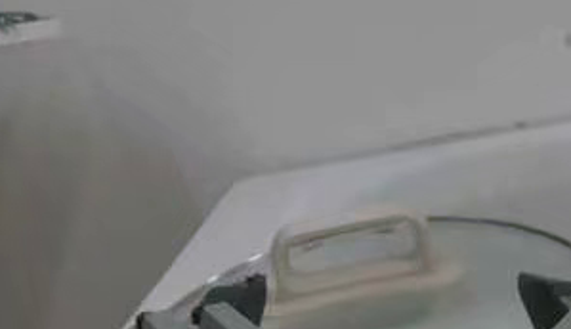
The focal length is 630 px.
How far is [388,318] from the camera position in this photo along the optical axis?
0.359 meters

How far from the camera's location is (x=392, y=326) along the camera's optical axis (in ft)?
1.156

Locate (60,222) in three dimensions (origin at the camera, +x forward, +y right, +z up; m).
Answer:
(0.822, -0.277, -0.072)

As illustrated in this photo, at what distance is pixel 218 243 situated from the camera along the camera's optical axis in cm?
55.4

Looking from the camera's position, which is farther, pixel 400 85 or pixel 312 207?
pixel 400 85

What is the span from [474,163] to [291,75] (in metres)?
0.232

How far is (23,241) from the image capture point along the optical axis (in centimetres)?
84.0

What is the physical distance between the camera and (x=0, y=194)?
32.53 inches

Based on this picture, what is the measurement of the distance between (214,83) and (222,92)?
0.014 metres

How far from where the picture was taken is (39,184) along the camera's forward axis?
813 mm

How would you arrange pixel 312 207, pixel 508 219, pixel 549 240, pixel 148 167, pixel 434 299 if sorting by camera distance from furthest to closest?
1. pixel 148 167
2. pixel 312 207
3. pixel 508 219
4. pixel 549 240
5. pixel 434 299

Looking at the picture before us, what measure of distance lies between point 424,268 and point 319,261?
0.400 ft

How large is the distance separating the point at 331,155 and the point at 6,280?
0.460 metres

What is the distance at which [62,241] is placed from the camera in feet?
2.723

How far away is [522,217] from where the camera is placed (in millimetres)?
457

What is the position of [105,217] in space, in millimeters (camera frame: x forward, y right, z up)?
(808, -218, -64)

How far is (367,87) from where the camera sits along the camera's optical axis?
69.8cm

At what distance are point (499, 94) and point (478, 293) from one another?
0.364m

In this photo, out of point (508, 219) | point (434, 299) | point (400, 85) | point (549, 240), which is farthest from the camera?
point (400, 85)

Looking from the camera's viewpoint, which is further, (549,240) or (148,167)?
(148,167)

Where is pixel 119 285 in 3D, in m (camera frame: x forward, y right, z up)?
(0.833, -0.207, -0.153)

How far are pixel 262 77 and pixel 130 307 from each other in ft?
1.145

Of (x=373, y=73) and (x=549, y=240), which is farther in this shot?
(x=373, y=73)
